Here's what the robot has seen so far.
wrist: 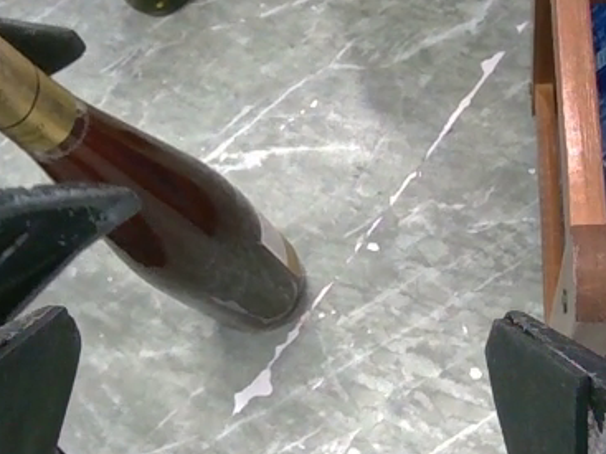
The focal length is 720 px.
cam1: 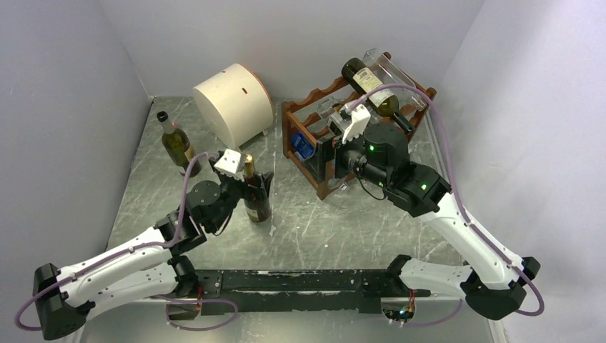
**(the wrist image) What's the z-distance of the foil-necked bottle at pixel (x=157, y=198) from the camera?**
32.7 cm

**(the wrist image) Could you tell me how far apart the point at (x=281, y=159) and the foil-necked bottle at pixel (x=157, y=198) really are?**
23.6 cm

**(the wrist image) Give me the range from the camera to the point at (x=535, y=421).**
11.9 cm

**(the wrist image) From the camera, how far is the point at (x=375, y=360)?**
48.2 cm

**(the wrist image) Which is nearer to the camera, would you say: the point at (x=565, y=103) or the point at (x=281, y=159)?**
The point at (x=565, y=103)

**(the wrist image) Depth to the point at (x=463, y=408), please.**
45.6 cm

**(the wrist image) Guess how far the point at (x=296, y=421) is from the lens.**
48.3 cm

